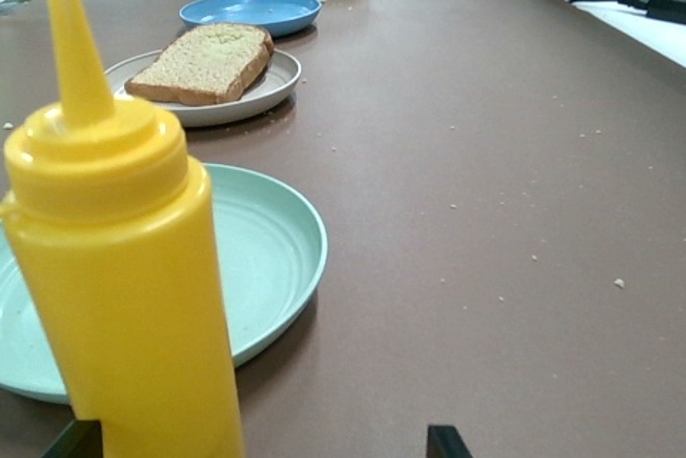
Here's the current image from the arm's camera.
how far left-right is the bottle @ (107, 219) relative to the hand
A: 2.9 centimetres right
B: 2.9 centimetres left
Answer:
B
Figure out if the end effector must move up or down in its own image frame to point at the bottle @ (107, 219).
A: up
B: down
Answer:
A
